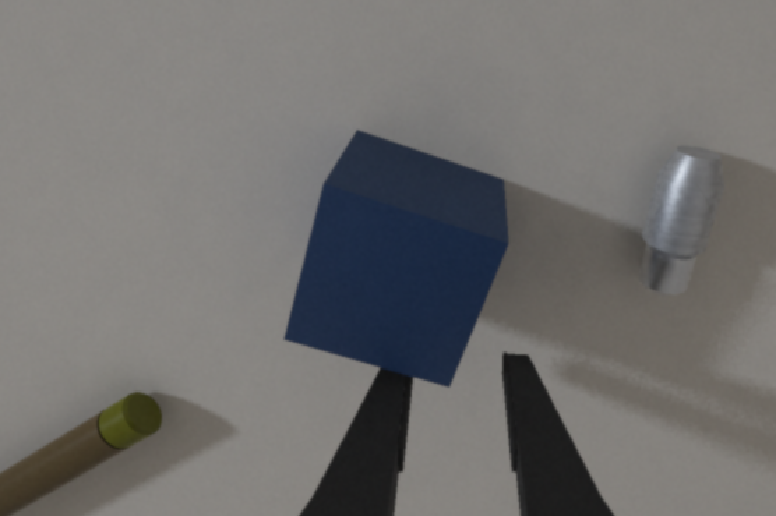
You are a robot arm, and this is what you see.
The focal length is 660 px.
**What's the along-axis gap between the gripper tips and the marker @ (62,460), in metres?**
around 0.016 metres

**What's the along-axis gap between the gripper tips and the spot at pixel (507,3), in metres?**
around 0.023 metres

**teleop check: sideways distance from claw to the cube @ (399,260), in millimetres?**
left by 12 millimetres

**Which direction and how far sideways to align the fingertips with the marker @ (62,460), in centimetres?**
left by 12.4 centimetres

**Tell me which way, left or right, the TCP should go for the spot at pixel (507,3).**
right

